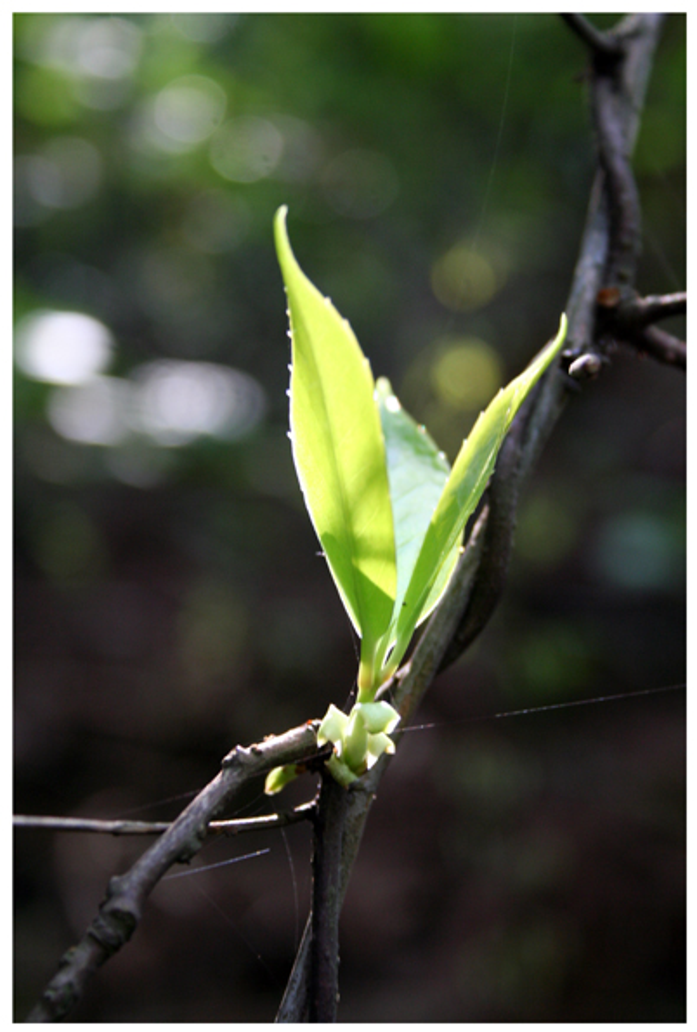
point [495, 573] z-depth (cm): 14
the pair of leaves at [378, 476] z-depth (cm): 11
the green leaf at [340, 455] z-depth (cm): 11
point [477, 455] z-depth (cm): 12
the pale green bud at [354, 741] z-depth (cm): 12
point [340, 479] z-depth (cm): 12
